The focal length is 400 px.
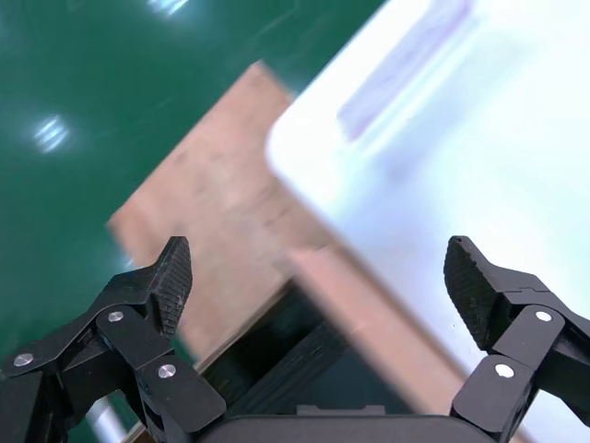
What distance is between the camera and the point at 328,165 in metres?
0.45

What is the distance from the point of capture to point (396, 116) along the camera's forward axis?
430mm

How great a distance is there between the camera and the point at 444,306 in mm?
408

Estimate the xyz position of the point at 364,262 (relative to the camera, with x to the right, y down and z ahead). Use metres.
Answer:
(0.074, 0.044, 0.430)

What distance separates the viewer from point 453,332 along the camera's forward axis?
0.41m

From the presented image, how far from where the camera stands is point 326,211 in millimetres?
447

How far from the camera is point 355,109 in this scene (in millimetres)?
380

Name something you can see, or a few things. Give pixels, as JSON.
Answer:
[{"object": "carton wall", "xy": [373, 317]}]

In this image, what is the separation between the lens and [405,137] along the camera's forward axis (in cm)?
42.6

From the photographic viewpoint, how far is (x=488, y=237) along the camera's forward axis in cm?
40.1
